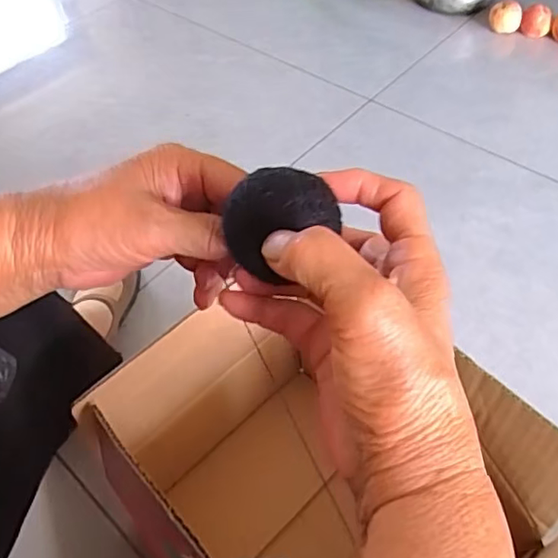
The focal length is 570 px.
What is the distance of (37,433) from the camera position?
0.65m

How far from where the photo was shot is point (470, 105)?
106.6 cm

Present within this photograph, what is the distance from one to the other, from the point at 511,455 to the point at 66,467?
1.664ft

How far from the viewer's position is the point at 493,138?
3.260ft

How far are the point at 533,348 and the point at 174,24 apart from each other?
1.19m

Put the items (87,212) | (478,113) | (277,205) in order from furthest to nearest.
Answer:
(478,113) > (87,212) > (277,205)

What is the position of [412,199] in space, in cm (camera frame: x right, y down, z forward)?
(6.3, -3.8, 26.1)

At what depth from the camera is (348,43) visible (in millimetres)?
1303

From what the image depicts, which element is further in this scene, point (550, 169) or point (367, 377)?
point (550, 169)

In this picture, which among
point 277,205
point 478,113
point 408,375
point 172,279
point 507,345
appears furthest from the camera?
point 478,113

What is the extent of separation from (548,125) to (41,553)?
100.6cm

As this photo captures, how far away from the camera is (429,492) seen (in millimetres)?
198

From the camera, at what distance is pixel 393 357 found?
205 millimetres

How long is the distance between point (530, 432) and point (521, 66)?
0.94 m

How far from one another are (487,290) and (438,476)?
66.6 cm

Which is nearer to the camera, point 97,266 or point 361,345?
point 361,345

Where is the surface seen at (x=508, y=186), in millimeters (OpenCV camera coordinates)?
(386, -155, 920)

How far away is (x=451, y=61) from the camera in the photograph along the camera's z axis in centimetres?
119.5

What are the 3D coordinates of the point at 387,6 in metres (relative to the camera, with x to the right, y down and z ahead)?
(0.272, -0.684, 1.332)

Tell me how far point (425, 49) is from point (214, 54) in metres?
0.48

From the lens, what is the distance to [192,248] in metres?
0.29

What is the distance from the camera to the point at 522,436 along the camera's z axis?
0.47 m
